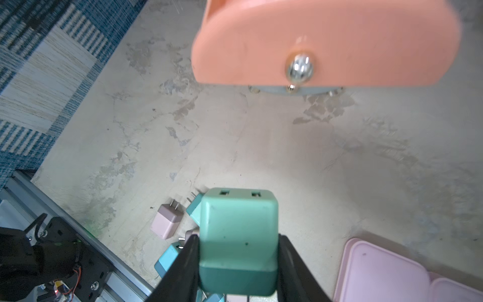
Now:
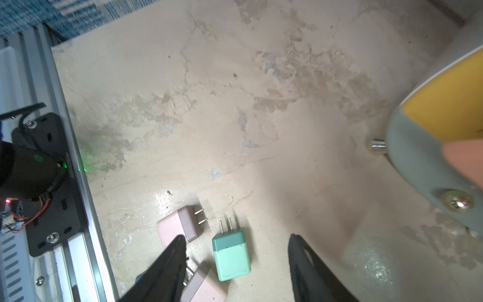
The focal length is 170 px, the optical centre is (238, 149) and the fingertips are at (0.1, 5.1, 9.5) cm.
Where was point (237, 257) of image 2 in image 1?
[203, 208]
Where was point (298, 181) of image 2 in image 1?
[223, 141]
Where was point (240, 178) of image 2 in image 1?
[188, 166]
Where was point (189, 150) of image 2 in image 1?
[150, 174]
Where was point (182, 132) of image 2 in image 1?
[140, 167]
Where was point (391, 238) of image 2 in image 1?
[291, 131]
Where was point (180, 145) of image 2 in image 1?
[143, 175]
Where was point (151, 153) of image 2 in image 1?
[128, 193]
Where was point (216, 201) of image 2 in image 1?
[182, 190]
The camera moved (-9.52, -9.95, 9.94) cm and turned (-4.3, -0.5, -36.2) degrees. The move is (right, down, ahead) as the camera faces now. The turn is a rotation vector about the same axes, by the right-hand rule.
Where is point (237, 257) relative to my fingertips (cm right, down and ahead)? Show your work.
Match in image 1: (203, 208)
Lens distortion: small
Corrected for the turn = (203, 208) rotated by (4.3, 0.5, 36.2) degrees = (181, 164)
Parallax in y = 164 − 257 = -93 px
Pixels from centre = 164 − 149 = 15 px
Depth = (focal length × move down − pixels from centre × move ahead) ÷ parallax = (170 × (-9.95) − 15 × 9.94) ÷ (-93) = (-1691.5 − 149.1) ÷ (-93) = -1840.6 ÷ (-93) = 19.8 cm
Right of the camera ≈ -0.2 cm
Down from the camera ≈ 11.7 cm
From the fingertips = (right, down, depth) − fingertips = (-0.2, 11.7, 19.8) − (0.1, 5.1, 9.5) = (-0.3, 6.6, 10.3) cm
Would closing now pinch that exact spot? no
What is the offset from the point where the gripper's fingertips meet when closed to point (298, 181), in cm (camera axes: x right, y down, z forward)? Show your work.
Match in image 1: (223, 141)
Lens distortion: small
Corrected for the turn = (223, 141) rotated by (4.3, 0.5, 36.2) degrees = (236, 122)
Parallax in x = 236 − 298 = -62 px
Pixels from centre = 236 − 238 = -2 px
Depth = (focal length × move right − pixels from centre × move ahead) ÷ parallax = (170 × (-9.52) − (-2) × 9.94) ÷ (-62) = (-1618.4 − (-19.88)) ÷ (-62) = -1598.52 ÷ (-62) = 25.8 cm
Right of the camera ≈ 9.2 cm
Down from the camera ≈ 4.5 cm
From the fingertips = (right, down, depth) − fingertips = (9.2, 4.5, 25.8) − (0.1, 5.1, 9.5) = (9.1, -0.6, 16.3) cm
Would closing now pinch that exact spot? no
